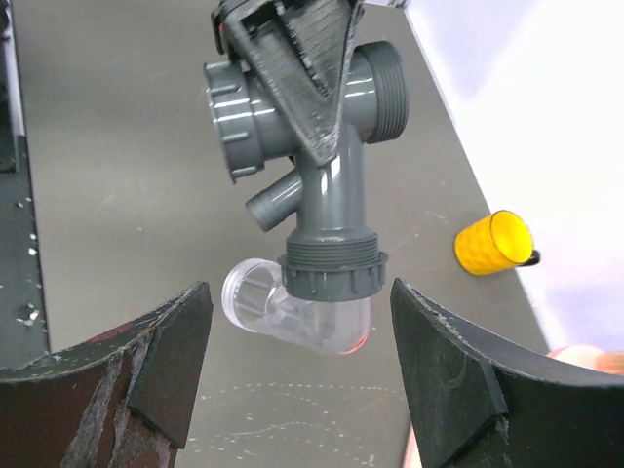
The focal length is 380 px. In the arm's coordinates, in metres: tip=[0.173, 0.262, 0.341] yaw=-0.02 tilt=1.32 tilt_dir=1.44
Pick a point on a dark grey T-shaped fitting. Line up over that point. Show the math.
Dark grey T-shaped fitting: at (332, 262)
Going straight down, the gripper lands at: (187, 365)
Error right in the image ≈ 0.035 m
Error up in the image ≈ 0.031 m
Image right, in the arm's axes = (cos(yaw), sin(yaw)) = (cos(-0.02), sin(-0.02)) = (1.000, -0.020)
Image up, in the arm's axes = (-sin(yaw), cos(yaw)) = (0.020, 1.000)
Move = error right × image right + error up × image up = 0.035 × (1.000, -0.020) + 0.031 × (0.020, 1.000) = (0.036, 0.030) m
Target = tip + move = (0.173, 0.262) + (0.036, 0.030) = (0.209, 0.292) m
Distance to move = √(0.036² + 0.030²) = 0.047 m
Lined up already (within 0.02 m)? 0.047 ≥ 0.02, so no
